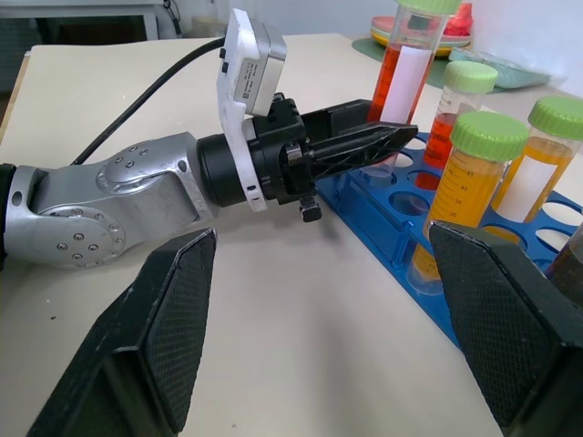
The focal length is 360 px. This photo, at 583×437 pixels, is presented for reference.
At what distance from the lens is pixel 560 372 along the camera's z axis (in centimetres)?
5.6

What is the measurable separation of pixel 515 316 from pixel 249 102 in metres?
0.167

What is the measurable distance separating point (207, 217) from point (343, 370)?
12.3 cm

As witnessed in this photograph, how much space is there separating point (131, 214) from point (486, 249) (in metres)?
0.192

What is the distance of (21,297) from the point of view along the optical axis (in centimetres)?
22.1

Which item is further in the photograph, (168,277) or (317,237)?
(317,237)

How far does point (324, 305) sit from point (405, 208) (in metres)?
0.090

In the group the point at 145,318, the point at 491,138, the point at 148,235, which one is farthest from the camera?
the point at 148,235

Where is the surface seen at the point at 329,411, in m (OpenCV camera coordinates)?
(0.021, 0.097, 0.178)

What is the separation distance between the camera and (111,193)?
0.204 m

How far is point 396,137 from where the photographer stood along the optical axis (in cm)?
22.6

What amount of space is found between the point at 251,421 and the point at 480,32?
2.481 ft

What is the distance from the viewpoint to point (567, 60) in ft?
1.816

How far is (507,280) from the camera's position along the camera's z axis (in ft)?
0.220

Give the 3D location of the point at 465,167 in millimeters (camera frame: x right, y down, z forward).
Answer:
(93, -25, 186)

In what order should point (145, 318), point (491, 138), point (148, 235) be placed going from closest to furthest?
point (145, 318) < point (491, 138) < point (148, 235)

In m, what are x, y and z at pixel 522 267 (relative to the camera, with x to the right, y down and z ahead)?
(0.046, 0.010, 0.069)

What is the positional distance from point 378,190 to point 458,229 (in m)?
0.173

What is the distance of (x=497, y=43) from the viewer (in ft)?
2.089

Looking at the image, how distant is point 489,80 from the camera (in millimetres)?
245

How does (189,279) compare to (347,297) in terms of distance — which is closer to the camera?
(189,279)

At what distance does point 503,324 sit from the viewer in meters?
0.067

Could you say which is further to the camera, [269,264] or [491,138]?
[269,264]
